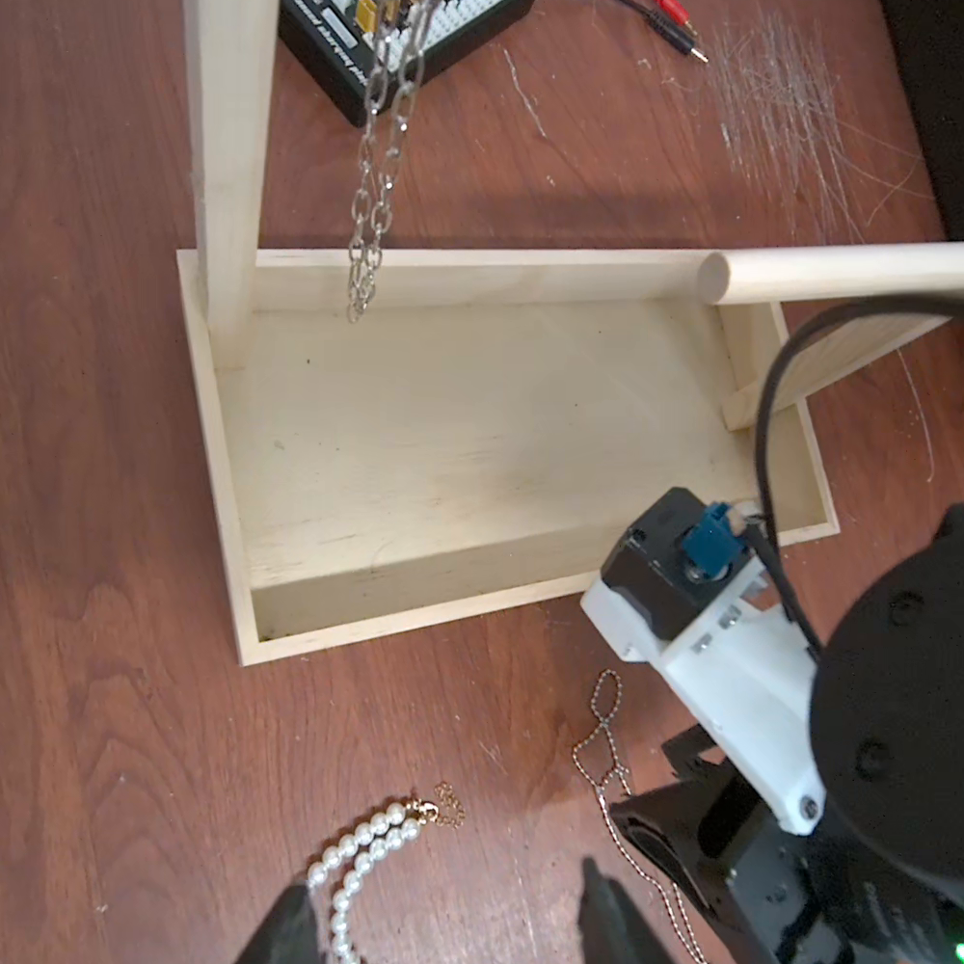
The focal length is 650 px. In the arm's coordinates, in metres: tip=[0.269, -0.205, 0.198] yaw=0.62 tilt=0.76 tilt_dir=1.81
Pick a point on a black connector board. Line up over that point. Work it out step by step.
Black connector board: at (488, 1)
Where the gripper would land: (306, 769)
Offset right in the image ≈ 0.074 m
Offset up in the image ≈ 0.366 m
Image right, in the arm's axes = (cos(yaw), sin(yaw)) = (cos(0.62), sin(0.62)) = (0.814, 0.581)
Image up, in the arm's axes = (-sin(yaw), cos(yaw)) = (-0.581, 0.814)
Move = offset right × image right + offset up × image up = 0.074 × (0.814, 0.581) + 0.366 × (-0.581, 0.814) = (-0.152, 0.341) m
New position = tip + move = (0.269, -0.205) + (-0.152, 0.341) = (0.117, 0.136) m
Distance to move = √((-0.152)² + 0.341²) = 0.373 m
Lined up before the move (within 0.02 m)? 0.373 ≥ 0.02, so no
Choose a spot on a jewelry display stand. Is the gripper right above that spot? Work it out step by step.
Jewelry display stand: at (443, 447)
Where the gripper would land: (306, 769)
Offset right in the image ≈ 0.056 m
Offset up in the image ≈ 0.134 m
Image right, in the arm's axes = (cos(yaw), sin(yaw)) = (cos(0.62), sin(0.62)) = (0.814, 0.581)
Image up, in the arm's axes = (-sin(yaw), cos(yaw)) = (-0.581, 0.814)
Move = offset right × image right + offset up × image up = 0.056 × (0.814, 0.581) + 0.134 × (-0.581, 0.814) = (-0.032, 0.142) m
New position = tip + move = (0.269, -0.205) + (-0.032, 0.142) = (0.237, -0.063) m
Distance to move = √((-0.032)² + 0.142²) = 0.146 m
Lined up (within 0.02 m)? 0.146 ≥ 0.02, so no
